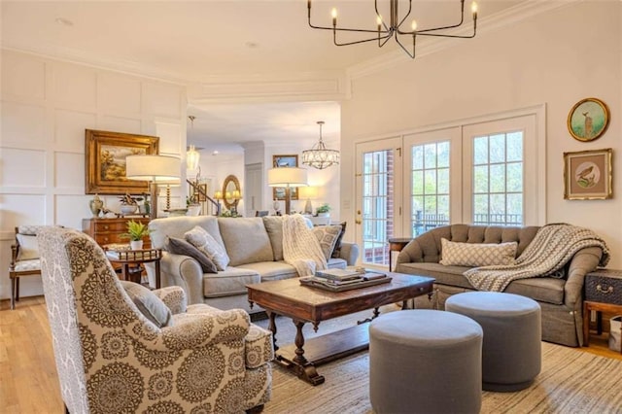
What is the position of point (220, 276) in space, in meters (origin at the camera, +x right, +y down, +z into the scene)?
(-0.79, 0.60, 3.46)

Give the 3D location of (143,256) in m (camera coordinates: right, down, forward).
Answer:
(-1.44, 0.42, 3.44)

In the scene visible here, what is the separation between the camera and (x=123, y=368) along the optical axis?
1619 millimetres

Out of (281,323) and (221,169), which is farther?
(221,169)

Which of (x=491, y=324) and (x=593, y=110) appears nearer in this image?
(x=491, y=324)

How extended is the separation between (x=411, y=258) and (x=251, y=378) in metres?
2.65

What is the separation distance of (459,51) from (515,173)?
1.61 meters

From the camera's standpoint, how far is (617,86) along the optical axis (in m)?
3.52

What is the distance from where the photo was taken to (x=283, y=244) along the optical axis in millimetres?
4438

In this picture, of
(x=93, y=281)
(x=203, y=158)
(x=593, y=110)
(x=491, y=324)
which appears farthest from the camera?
(x=203, y=158)

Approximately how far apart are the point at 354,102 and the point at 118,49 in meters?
3.24

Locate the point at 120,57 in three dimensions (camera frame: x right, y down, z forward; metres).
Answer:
(-2.56, -2.00, 5.36)

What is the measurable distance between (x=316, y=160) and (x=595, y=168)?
513cm

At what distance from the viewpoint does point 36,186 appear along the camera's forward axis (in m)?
4.86

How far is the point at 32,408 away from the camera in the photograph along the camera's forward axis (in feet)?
7.05

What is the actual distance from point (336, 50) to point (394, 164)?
1687mm

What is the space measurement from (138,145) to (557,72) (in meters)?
5.14

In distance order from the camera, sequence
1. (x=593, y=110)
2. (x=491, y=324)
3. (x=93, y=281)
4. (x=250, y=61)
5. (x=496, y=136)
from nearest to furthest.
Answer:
(x=93, y=281)
(x=491, y=324)
(x=593, y=110)
(x=496, y=136)
(x=250, y=61)

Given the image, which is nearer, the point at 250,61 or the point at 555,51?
the point at 555,51

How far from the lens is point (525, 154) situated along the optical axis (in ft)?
13.6

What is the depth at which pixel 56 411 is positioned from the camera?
212 centimetres

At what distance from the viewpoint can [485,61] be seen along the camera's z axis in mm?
4457

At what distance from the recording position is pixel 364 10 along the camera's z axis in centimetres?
416
